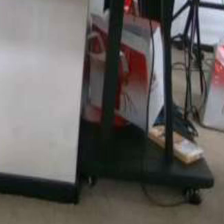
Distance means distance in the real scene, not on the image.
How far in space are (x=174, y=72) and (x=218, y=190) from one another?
1.043m

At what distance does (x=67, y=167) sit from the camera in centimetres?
94.8

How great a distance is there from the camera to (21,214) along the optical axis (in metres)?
0.898

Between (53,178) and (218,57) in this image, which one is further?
(218,57)

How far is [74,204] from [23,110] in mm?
248

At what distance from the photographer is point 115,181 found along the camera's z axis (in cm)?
110.0

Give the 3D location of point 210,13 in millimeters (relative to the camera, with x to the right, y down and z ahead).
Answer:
(835, -629, 2898)

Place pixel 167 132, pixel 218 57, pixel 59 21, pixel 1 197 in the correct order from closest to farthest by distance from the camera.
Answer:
pixel 59 21 < pixel 1 197 < pixel 167 132 < pixel 218 57

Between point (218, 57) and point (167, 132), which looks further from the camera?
point (218, 57)

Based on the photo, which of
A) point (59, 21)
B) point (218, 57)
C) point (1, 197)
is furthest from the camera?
point (218, 57)

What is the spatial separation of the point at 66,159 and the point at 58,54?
226mm

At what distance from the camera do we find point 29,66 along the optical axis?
861 millimetres

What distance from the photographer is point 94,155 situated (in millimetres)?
1051

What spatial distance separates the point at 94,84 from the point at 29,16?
1.088 ft

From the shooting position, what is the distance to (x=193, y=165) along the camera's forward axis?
1.099 m

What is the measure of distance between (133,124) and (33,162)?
404 millimetres

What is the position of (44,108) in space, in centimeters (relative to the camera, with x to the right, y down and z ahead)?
(-18.0, -0.7, 89.6)

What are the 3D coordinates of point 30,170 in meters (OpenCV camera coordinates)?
(-0.230, 0.124, 0.943)

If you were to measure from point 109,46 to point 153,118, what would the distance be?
0.845 feet

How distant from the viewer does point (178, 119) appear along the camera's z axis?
4.495 ft

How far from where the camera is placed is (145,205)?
1026mm

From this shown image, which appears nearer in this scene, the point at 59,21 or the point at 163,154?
the point at 59,21

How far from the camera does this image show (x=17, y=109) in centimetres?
89.1
